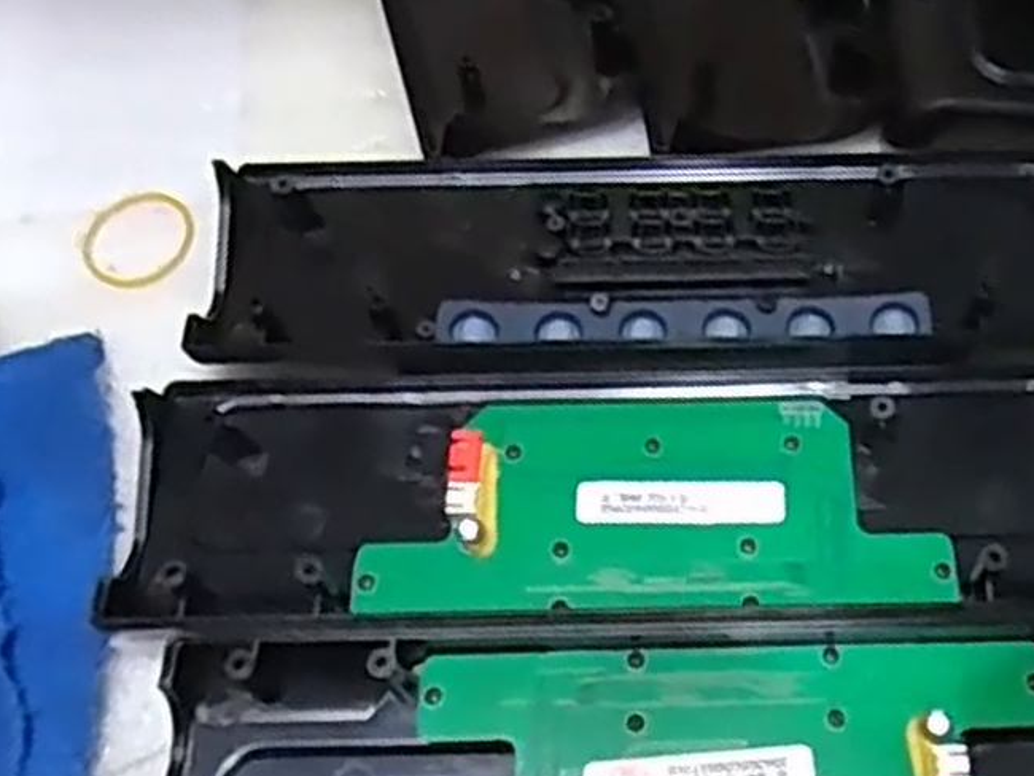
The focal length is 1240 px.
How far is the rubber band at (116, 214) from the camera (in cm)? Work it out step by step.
Endpoints: (79, 240), (194, 240)
Actual span ≈ 3.2 cm
Span in the image = 194 − 79 = 115 px
Distance from the camera = focal length × actual span ÷ span in the image = 1240 × 3.2 ÷ 115 = 34.5 cm
